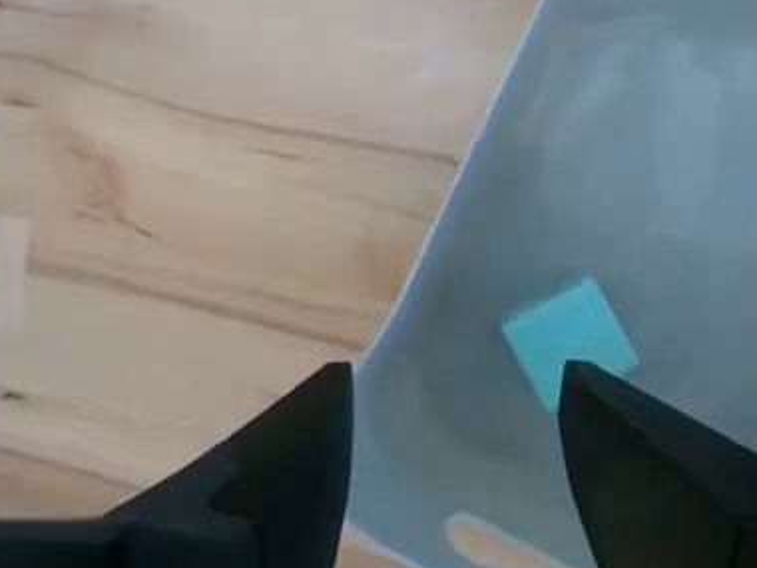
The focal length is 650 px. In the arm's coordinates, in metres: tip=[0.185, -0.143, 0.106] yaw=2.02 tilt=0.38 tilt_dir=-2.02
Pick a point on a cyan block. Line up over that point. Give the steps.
Cyan block: at (564, 327)
Spot straight below the gripper: (509, 322)
Error right in the picture ≈ 0.017 m
Error up in the picture ≈ -0.002 m
Picture right, in the arm's axes = (cos(yaw), sin(yaw)) = (cos(2.02), sin(2.02)) = (-0.434, 0.901)
Picture up, in the arm's axes = (-sin(yaw), cos(yaw)) = (-0.901, -0.434)
Move = error right · picture right + error up · picture up = 0.017 · (-0.434, 0.901) + (-0.002) · (-0.901, -0.434) = (-0.006, 0.016) m
Goal = tip + move = (0.185, -0.143) + (-0.006, 0.016) = (0.179, -0.127) m
Length of the move = √((-0.006)² + 0.016²) = 0.017 m
Lined up to begin with (within 0.02 m)? 0.017 < 0.02, so yes
